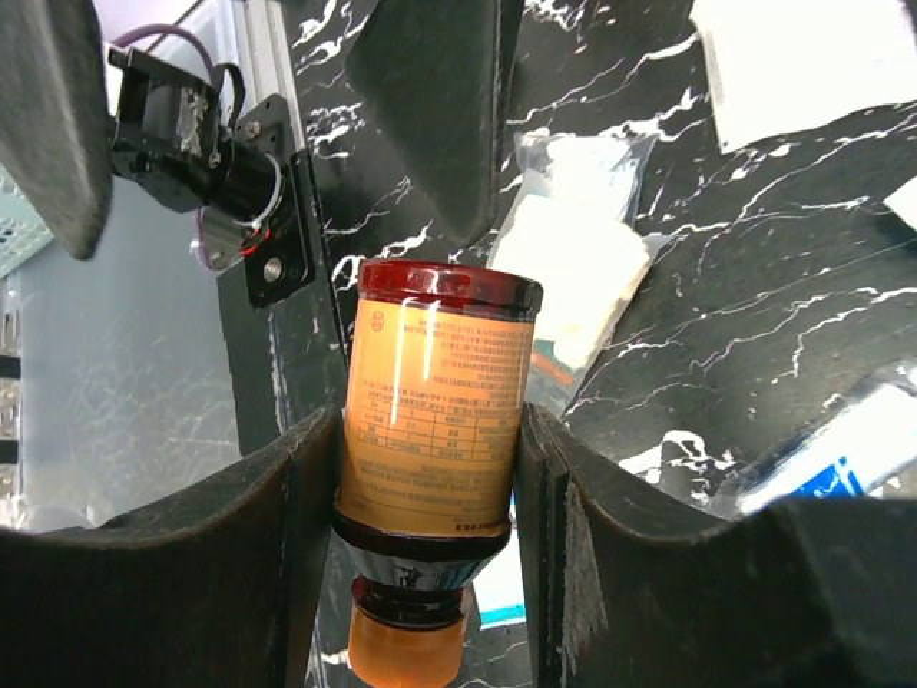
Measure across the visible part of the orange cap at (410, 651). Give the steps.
True span ≈ 2.6 cm
Edges: (348, 644), (460, 657)
Apparent span = √((460 - 348)² + (657 - 644)²) = 113 px
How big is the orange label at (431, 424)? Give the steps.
True span ≈ 4.6 cm
Edges: (418, 534), (446, 313)
Apparent span = √((446 - 418)² + (534 - 313)²) = 223 px
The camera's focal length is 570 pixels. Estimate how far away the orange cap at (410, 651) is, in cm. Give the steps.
Depth = focal length × true span / apparent span = 570 × 2.6 / 113 = 13.1 cm
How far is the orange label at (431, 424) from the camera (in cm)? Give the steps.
Depth = focal length × true span / apparent span = 570 × 4.6 / 223 = 11.8 cm
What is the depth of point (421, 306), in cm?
11.6
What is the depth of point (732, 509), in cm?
27.3
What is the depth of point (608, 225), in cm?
30.2
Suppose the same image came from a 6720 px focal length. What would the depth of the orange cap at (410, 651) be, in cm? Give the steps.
Depth = focal length × true span / apparent span = 6720 × 2.6 / 113 = 154.6 cm
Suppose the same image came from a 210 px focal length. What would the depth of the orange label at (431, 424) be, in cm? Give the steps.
Depth = focal length × true span / apparent span = 210 × 4.6 / 223 = 4.3 cm
